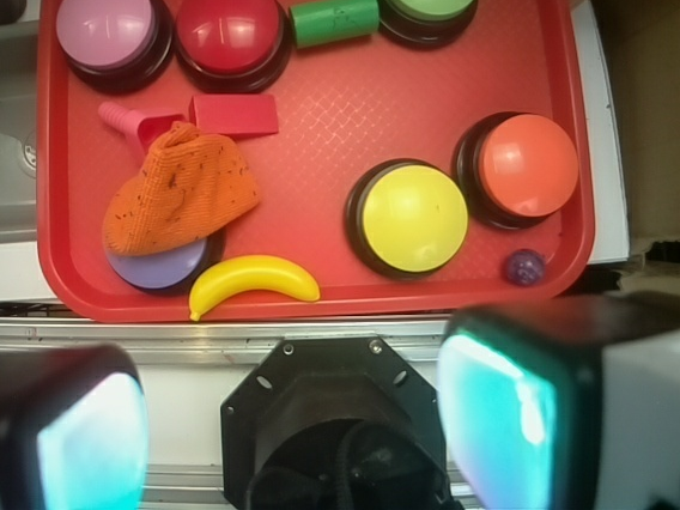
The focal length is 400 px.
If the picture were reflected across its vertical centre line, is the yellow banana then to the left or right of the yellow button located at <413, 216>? right
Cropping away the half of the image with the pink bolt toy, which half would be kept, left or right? right
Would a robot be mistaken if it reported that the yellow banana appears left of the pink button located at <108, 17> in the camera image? yes
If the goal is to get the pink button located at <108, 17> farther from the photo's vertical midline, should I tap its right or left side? right
